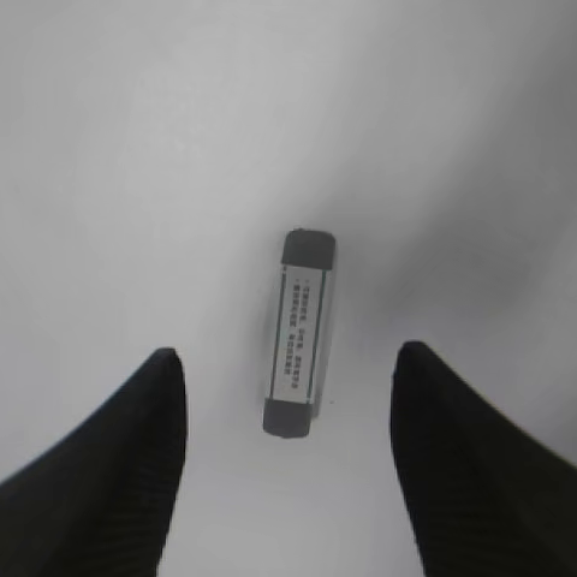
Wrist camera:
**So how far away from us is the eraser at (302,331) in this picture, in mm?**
Around 181mm

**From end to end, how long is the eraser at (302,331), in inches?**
Around 2.7in

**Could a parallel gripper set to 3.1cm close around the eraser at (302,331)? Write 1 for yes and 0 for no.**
1

